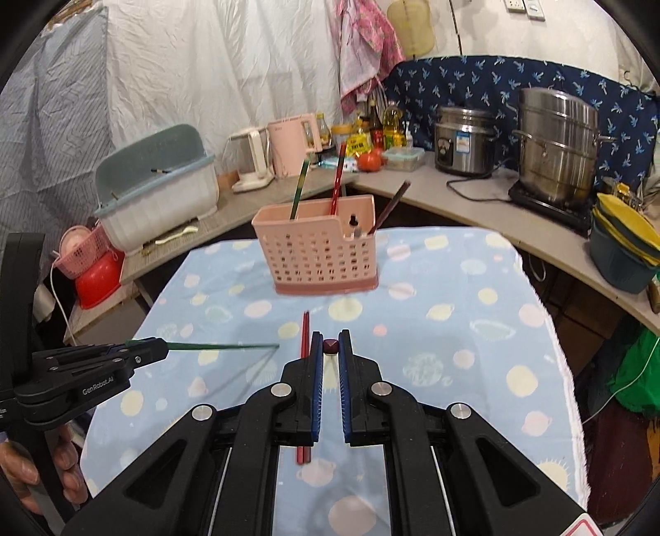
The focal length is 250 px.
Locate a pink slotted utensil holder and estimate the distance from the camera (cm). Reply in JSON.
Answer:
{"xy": [322, 256], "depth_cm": 39.7}

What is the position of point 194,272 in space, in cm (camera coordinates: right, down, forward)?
(-32.5, -1.1, 54.5)

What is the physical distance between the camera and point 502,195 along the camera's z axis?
2.142 feet

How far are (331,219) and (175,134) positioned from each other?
68.2cm

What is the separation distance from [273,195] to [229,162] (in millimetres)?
346

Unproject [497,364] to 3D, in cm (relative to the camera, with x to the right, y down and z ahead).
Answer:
(21.5, 11.3, 26.8)

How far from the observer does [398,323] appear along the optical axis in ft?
1.196

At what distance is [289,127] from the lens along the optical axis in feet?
2.616

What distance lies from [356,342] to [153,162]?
840 millimetres

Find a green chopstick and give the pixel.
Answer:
(223, 347)

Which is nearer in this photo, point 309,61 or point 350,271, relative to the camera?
point 350,271

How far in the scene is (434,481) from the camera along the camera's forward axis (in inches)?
1.49

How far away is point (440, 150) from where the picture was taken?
0.799 metres

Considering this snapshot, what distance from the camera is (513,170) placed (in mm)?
864

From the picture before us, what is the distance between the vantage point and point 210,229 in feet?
2.050

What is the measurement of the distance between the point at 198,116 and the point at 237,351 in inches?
34.50

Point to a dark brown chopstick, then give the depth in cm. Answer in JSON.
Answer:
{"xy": [330, 345], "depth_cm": 11.4}

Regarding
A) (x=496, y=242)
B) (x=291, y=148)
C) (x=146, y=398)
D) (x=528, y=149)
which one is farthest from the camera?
(x=291, y=148)

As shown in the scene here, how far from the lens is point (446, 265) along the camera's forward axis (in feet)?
1.422

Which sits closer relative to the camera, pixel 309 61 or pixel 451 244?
pixel 451 244
